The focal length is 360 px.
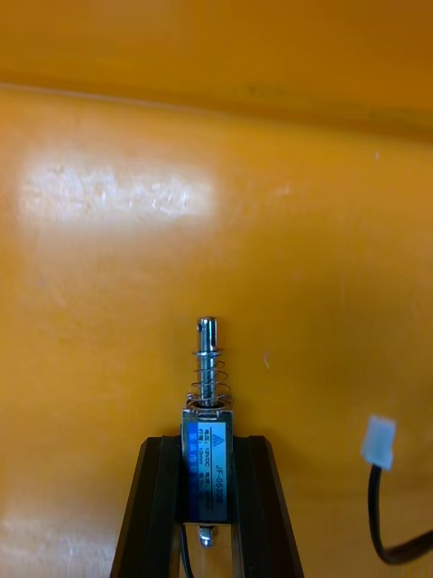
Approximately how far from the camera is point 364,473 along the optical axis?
0.103 metres

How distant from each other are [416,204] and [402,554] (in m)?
0.102

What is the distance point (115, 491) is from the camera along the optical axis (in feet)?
0.351

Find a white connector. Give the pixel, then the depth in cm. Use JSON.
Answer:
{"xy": [379, 441], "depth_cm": 10.3}

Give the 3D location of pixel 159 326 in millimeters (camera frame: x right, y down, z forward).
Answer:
(-14, 14, 105)

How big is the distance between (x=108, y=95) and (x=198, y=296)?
0.213 feet

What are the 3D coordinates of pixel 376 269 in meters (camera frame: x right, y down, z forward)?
(0.049, -0.003, 0.102)

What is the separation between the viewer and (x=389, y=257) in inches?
4.00

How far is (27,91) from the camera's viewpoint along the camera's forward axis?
105 mm

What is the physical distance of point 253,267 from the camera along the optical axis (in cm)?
10.4

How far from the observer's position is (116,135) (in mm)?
105

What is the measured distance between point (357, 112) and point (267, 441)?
9.5 cm

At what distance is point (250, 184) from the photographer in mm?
103

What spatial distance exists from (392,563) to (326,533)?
0.82 inches

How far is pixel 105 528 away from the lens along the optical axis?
0.107 m
